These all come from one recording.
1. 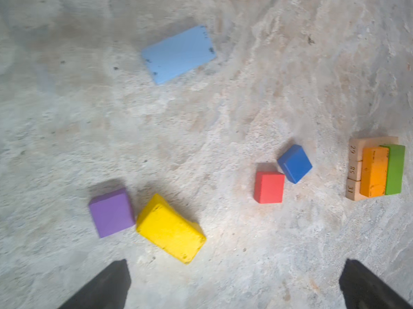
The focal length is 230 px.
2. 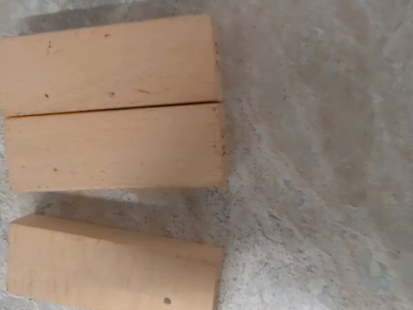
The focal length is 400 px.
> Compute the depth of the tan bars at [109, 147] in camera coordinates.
13.0 cm
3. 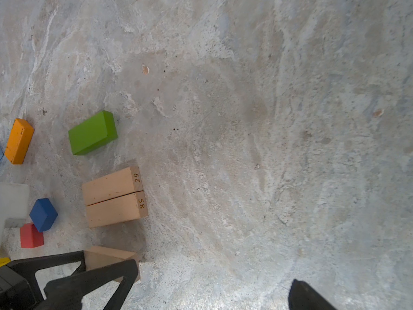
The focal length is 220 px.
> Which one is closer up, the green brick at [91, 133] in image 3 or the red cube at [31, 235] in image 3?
the green brick
